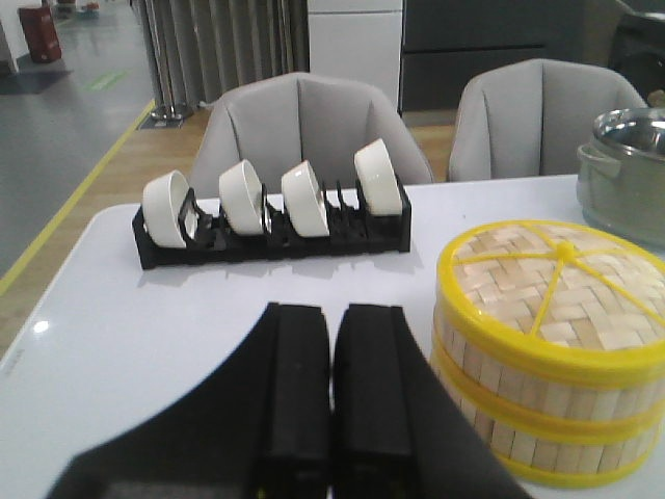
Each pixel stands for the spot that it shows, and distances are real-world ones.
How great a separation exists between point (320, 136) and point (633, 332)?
2.634 feet

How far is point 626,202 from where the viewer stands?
2.489 ft

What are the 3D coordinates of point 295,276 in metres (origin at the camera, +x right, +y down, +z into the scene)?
(-0.055, 0.072, 0.736)

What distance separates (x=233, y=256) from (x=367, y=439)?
27.88 inches

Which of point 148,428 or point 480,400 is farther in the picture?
point 480,400

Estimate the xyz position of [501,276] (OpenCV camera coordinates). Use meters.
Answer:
(0.152, 0.045, 0.462)

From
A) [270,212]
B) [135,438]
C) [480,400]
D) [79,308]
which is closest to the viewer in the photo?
[135,438]

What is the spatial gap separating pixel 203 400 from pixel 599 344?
0.389 m

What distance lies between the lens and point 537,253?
48.4 centimetres

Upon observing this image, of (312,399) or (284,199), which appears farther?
(284,199)

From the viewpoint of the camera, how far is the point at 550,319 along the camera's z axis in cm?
41.5

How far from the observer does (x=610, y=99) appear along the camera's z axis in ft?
3.753

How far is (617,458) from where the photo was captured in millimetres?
434

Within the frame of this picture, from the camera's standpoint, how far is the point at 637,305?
42.1 centimetres

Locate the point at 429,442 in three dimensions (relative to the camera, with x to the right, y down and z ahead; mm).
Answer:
(14, 31, 73)

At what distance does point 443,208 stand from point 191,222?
0.434m

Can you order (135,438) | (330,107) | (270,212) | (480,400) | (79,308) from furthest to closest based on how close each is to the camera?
(330,107), (270,212), (79,308), (480,400), (135,438)

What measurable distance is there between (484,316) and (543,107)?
0.879m

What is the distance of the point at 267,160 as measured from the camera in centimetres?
107.7

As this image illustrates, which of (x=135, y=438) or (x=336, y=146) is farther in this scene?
(x=336, y=146)

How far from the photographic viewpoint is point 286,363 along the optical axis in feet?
0.296

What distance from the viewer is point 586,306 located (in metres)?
0.422

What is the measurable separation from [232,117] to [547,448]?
2.717ft
